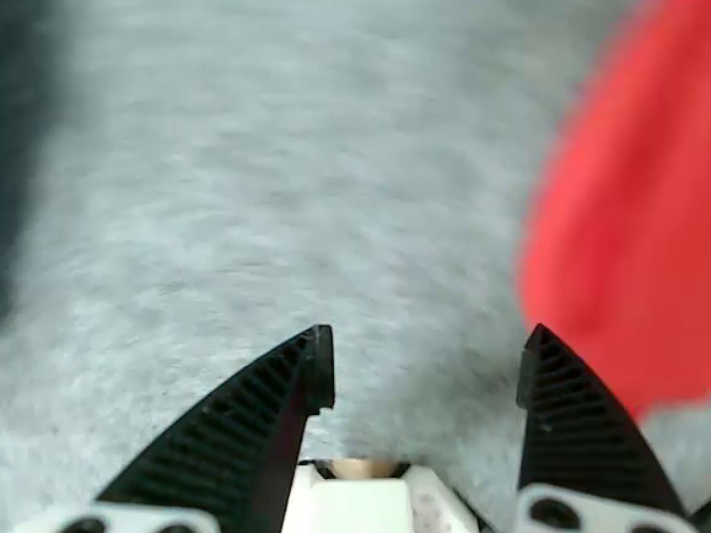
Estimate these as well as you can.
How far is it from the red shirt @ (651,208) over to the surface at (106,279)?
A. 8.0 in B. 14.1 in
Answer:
A
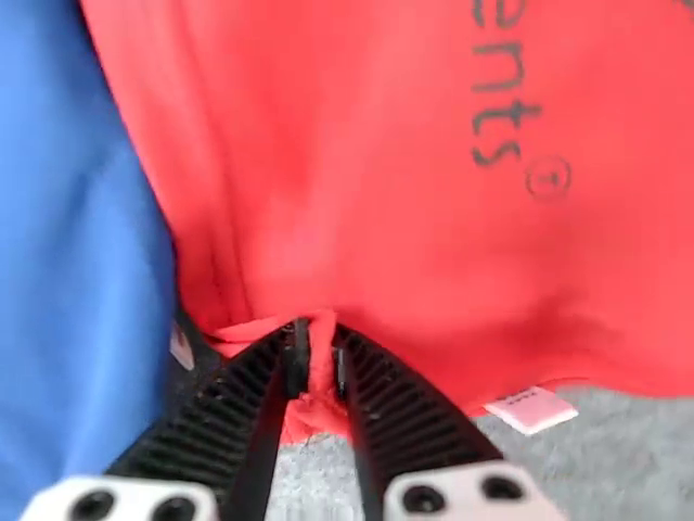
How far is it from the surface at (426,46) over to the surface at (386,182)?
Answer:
1.2 in
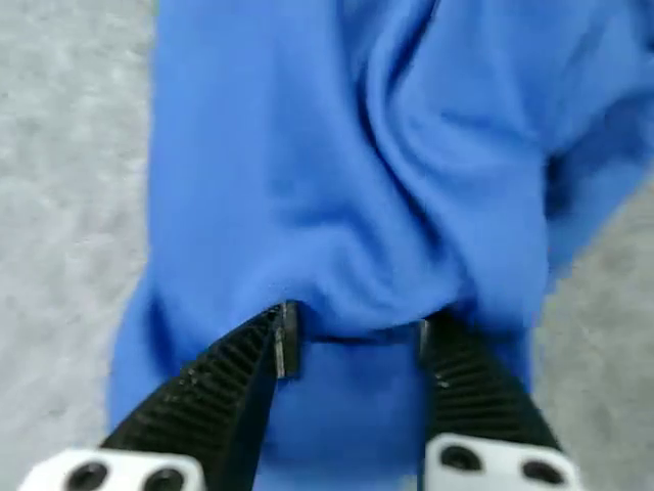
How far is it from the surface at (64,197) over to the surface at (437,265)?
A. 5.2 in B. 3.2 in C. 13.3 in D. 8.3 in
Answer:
A
